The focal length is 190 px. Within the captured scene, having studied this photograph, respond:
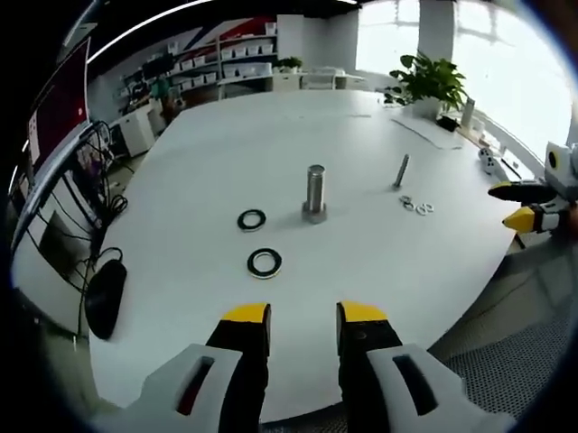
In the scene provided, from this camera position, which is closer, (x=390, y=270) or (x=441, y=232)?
(x=390, y=270)

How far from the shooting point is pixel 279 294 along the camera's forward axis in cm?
17.1

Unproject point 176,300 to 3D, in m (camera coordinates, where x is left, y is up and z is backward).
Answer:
(0.130, -0.086, -0.158)

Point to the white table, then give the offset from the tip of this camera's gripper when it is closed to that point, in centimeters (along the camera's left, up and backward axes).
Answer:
(208, 154), offset (19.7, 19.1, -24.1)

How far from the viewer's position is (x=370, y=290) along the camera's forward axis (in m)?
0.17

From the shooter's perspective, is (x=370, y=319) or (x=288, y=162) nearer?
(x=370, y=319)

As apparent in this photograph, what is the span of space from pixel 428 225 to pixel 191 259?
313 mm

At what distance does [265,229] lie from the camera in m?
0.23

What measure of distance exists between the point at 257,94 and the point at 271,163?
0.81m

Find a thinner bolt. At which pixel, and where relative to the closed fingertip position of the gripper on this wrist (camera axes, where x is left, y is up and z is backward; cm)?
(401,170), offset (-15.7, 12.5, -13.1)

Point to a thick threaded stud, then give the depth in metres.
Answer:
[314,191], 0.203 metres

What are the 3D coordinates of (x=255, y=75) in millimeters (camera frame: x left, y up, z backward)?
(735, 2364, -2424)

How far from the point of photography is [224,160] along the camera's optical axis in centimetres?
34.3

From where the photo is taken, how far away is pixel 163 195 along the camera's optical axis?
0.28 m

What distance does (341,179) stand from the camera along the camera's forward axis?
29.5 centimetres

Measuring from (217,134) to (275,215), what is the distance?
1.162 feet

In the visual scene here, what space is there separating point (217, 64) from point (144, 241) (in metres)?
5.37

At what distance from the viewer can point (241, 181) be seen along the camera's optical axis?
11.48 inches

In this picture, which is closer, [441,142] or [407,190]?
[407,190]

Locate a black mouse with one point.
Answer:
(105,297)

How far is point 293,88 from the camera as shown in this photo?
2.45m

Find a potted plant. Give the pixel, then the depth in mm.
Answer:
(429, 81), 566 mm
